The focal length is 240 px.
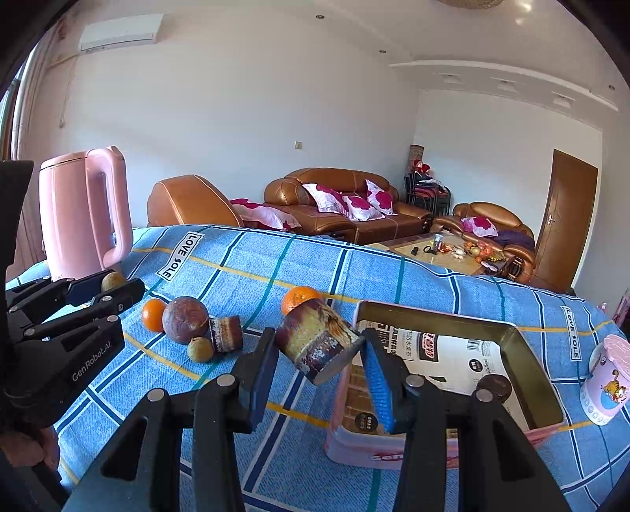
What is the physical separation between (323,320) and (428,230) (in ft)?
11.526

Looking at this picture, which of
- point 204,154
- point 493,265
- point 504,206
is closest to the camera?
point 493,265

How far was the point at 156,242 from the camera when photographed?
1.155 ft

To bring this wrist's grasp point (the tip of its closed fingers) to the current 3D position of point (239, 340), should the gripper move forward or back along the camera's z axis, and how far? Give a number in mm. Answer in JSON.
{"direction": "forward", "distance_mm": 81}

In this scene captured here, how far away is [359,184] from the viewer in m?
2.926

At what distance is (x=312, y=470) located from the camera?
121 millimetres

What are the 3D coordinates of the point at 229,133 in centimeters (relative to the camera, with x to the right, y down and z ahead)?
(-85.1, -132.6, 195.1)

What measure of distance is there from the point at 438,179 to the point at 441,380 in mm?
4401

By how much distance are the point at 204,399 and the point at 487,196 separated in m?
4.354

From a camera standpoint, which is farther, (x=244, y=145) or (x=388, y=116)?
(x=388, y=116)

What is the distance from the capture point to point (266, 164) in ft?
7.720

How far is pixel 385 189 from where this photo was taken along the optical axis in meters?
3.246

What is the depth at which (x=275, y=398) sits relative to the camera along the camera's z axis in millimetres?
176

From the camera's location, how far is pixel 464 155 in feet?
10.629

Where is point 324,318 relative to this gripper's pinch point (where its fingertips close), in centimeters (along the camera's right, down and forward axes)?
(0.2, -1.5, -2.0)

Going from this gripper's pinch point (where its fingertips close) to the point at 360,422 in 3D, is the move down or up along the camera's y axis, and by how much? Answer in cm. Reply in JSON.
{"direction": "down", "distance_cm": 8.1}

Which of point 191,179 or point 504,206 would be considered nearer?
point 191,179

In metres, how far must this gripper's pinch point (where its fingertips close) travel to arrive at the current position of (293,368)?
0.099

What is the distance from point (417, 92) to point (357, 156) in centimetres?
226.9

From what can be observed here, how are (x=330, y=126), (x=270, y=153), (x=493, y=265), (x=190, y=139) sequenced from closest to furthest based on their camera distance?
1. (x=493, y=265)
2. (x=190, y=139)
3. (x=270, y=153)
4. (x=330, y=126)

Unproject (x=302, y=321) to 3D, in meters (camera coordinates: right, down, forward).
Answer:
(-0.007, 0.023, 0.106)

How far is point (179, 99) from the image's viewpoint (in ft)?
4.825

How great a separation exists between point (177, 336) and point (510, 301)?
1.319 ft

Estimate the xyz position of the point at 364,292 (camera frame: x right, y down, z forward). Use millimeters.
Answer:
(56, 26, 290)

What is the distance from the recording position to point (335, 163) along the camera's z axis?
2934 mm

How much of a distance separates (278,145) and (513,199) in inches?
141.88

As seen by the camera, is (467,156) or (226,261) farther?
(467,156)
